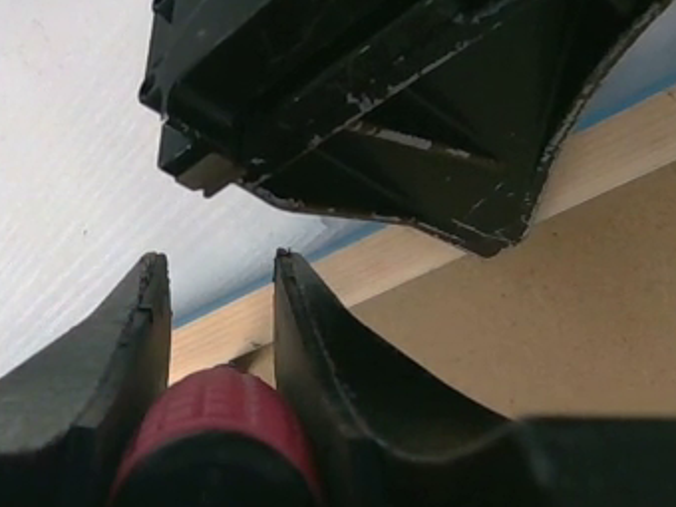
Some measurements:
What is the distance between the camera and point (275, 428)? Give it in centimeters. Return JSON.
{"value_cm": 8.6}

What is the distance between the camera and point (273, 134)? Give it in centimeters. Return JSON.
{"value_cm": 11.0}

What is the distance between the camera and point (356, 263)? Give it in centimeters. Return JSON.
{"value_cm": 20.3}

What is the distance between the camera and point (213, 338)? Give it in centimeters. Return JSON.
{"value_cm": 22.2}

What is the distance between the camera and point (490, 329)? Give it in centimeters. Return JSON.
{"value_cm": 20.4}

What is the distance between the camera and point (110, 338)? Give it in centimeters. Return JSON.
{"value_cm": 9.8}

